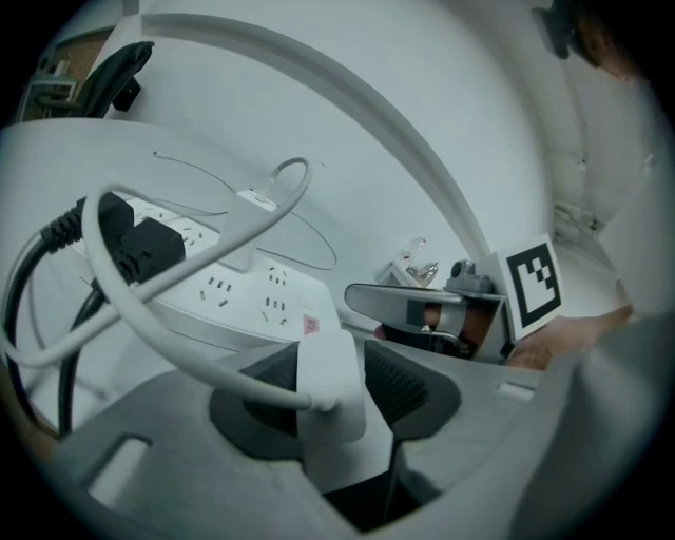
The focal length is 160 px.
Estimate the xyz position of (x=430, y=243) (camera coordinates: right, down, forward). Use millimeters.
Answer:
(835, -223, 1293)

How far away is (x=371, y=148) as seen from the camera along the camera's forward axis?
34.54 inches

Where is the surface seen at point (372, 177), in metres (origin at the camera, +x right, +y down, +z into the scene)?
(0.241, -0.610, 0.977)

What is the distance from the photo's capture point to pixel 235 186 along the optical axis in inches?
13.34

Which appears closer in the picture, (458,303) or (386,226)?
(458,303)

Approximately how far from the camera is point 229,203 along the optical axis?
0.258 meters

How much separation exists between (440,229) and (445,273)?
0.548 metres

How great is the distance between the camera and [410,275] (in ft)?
4.282

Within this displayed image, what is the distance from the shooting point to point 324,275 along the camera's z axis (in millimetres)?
298

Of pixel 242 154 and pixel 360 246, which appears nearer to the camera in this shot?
pixel 242 154

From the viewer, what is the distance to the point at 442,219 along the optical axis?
119.1 centimetres

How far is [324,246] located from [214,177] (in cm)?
33.2

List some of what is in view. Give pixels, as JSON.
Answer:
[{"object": "unplugged white charger", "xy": [329, 391]}, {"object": "power strip", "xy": [248, 296]}]

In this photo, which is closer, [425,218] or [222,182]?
[222,182]

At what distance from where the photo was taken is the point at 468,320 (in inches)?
3.84

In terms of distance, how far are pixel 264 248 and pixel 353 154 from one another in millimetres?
983

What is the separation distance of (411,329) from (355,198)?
1065 mm

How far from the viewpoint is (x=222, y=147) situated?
0.732 meters
